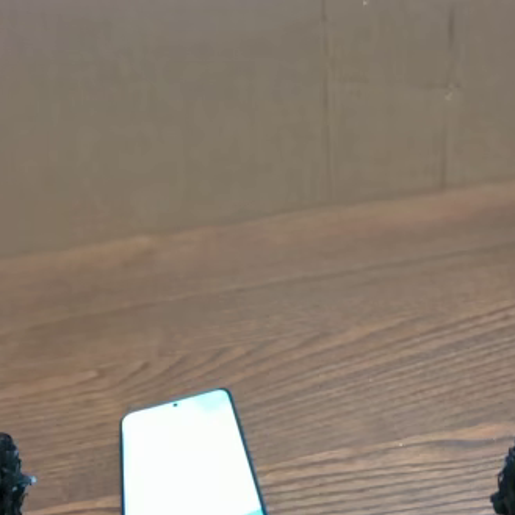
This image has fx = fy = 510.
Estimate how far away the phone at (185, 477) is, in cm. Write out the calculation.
Actual size ≈ 7.7 cm
Endpoints: (122, 479), (255, 476)
Apparent size = √((255 − 122)² + (479 − 476)²) = 133 px
Distance from the camera = focal length × actual size / apparent size = 510 × 7.7 / 133 = 29.5 cm
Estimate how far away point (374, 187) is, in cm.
63.3
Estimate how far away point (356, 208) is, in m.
0.617
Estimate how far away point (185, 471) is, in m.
0.292
